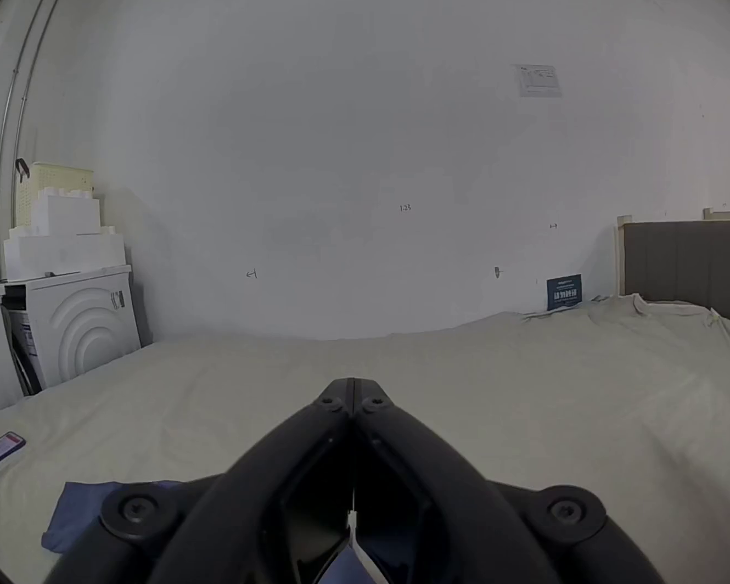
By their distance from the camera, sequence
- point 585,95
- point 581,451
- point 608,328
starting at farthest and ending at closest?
point 585,95, point 608,328, point 581,451

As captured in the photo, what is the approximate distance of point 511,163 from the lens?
1074 mm

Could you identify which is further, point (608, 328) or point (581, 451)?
point (608, 328)

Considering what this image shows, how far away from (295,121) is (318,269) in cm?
61.2

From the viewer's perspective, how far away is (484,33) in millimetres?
962

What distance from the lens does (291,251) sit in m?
1.195

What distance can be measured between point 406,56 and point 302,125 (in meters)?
0.531

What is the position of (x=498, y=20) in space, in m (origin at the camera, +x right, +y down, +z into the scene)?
(0.625, -1.185, 0.938)

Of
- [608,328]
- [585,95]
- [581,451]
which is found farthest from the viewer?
[585,95]

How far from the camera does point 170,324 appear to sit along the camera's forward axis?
1299 millimetres

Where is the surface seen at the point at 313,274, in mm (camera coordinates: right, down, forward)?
(-202, -66, 1204)

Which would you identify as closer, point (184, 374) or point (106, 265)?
point (184, 374)

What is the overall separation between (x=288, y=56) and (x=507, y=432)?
148.0 cm

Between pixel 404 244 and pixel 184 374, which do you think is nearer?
pixel 184 374

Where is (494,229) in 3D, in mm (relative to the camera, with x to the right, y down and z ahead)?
(507, -230, 1128)

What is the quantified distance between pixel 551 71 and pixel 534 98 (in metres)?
0.196

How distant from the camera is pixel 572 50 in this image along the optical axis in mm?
933

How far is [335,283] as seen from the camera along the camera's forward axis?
1.203 metres

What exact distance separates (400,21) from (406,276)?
110.0 cm

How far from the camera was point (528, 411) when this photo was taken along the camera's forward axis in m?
0.528

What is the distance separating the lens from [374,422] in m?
0.088

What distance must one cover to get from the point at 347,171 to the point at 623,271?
4.057ft

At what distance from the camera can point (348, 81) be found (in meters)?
1.051
